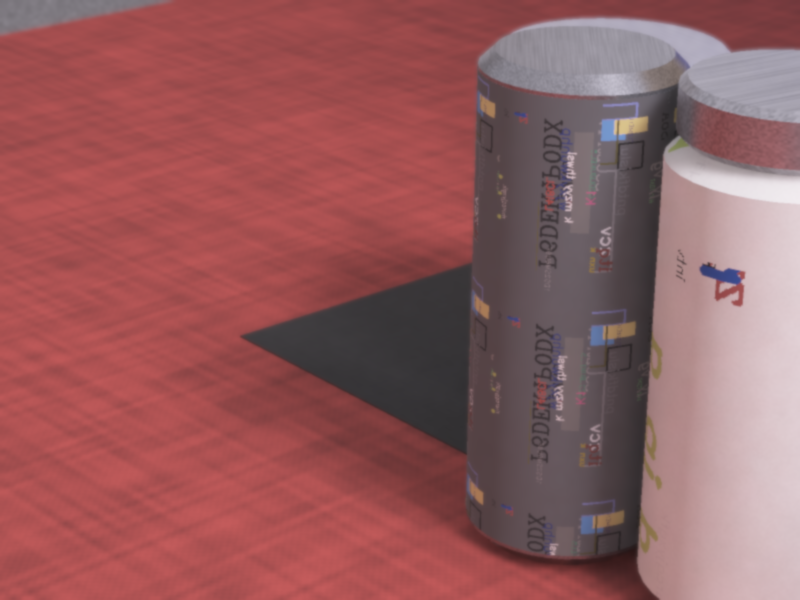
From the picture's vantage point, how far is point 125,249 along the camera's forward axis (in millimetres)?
745

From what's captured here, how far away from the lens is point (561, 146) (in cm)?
48.7

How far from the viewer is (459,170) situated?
83.1 centimetres

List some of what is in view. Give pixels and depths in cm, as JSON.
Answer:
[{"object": "can", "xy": [565, 286], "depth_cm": 50.0}]

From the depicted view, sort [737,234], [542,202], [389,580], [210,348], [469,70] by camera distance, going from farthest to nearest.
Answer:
[469,70], [210,348], [389,580], [542,202], [737,234]

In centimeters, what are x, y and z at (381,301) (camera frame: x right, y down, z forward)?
(-0.6, 0.1, 70.0)

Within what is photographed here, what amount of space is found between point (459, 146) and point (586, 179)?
37.3 cm

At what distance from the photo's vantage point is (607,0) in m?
1.094

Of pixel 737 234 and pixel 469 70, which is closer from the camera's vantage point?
pixel 737 234

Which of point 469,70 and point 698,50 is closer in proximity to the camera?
point 698,50

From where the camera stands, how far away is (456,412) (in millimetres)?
619

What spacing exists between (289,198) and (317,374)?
16.7 cm

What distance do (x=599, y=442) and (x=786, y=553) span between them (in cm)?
5.8

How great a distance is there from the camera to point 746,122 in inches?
17.76

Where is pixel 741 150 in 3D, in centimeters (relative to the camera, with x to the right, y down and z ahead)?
(7.7, -3.4, 45.4)

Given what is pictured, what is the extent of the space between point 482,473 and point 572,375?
1.69 inches

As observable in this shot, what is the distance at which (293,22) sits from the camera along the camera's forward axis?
104.4cm

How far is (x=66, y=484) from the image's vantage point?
575 millimetres
